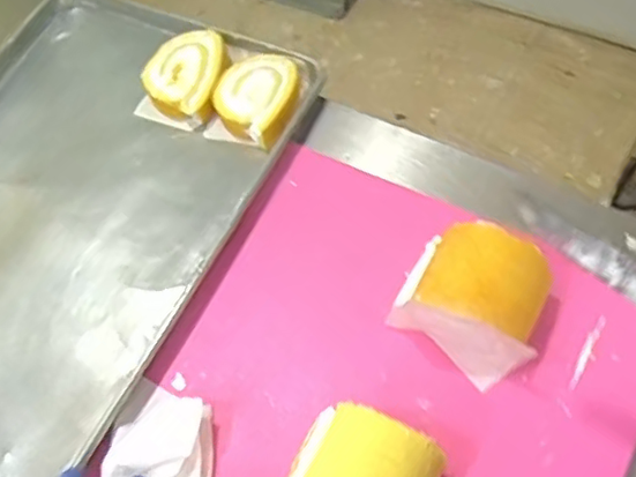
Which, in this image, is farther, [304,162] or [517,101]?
[517,101]

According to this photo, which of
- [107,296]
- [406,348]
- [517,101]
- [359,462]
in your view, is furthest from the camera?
[517,101]

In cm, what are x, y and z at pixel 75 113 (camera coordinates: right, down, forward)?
(-28.9, -14.9, 84.0)

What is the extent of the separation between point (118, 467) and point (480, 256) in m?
0.362

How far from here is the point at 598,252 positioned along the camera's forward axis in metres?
0.451

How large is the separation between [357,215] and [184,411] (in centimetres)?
26.4

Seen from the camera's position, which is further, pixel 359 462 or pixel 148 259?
pixel 148 259

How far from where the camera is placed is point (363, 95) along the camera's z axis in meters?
1.685

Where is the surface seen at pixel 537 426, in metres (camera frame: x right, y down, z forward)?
(0.192, 0.165, 0.618)

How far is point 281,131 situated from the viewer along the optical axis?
773mm

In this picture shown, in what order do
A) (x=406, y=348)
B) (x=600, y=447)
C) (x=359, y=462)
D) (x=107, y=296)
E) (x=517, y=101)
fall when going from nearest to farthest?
1. (x=359, y=462)
2. (x=600, y=447)
3. (x=406, y=348)
4. (x=107, y=296)
5. (x=517, y=101)

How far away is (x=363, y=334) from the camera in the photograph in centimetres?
67.1

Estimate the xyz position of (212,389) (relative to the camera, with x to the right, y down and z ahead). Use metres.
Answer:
(-0.099, 0.143, 0.663)

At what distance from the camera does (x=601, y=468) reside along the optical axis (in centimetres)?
59.3

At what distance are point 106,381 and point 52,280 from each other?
13.9cm

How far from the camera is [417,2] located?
5.798ft

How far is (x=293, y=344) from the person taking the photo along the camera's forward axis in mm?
676

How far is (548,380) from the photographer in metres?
0.632

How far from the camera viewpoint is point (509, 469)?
60.9cm

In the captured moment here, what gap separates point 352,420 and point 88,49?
59.4cm

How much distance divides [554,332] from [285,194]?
0.303 meters

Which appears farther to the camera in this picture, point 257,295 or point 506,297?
point 257,295

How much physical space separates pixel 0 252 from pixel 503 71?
4.118ft
